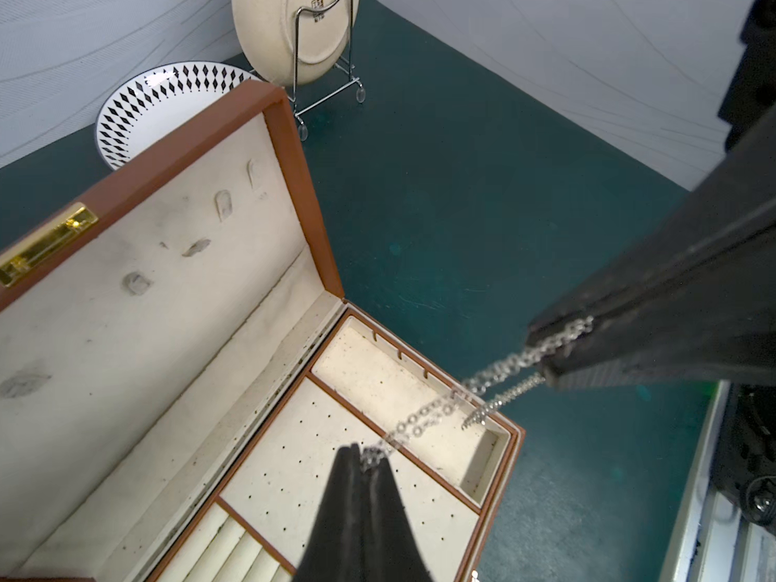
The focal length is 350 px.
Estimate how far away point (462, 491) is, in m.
0.24
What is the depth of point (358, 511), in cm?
7.1
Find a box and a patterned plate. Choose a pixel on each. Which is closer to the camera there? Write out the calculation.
Box: pixel (120, 400), depth ≈ 17.5 cm
Patterned plate: pixel (165, 94), depth ≈ 44.5 cm
Depths: 17.5 < 44.5
Answer: box
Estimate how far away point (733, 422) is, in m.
0.34
